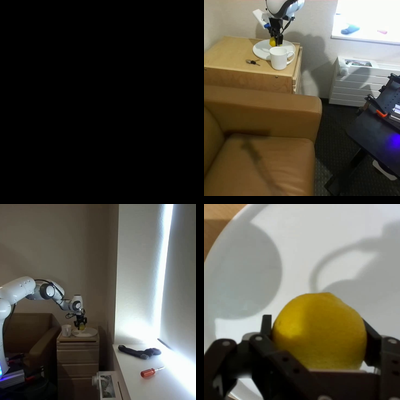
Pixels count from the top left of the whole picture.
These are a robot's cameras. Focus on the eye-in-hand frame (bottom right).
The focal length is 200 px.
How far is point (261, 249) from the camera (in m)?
0.19
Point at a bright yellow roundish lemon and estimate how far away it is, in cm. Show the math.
Location: (320, 333)
Edge pixels: (272, 331), (365, 331)
Apparent size = 365 - 272 = 93 px
True size: about 6.3 cm
Depth = focal length * true size / apparent size = 200 * 6.3 / 93 = 13.5 cm
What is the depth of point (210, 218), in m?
0.18
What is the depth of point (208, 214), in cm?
17.7
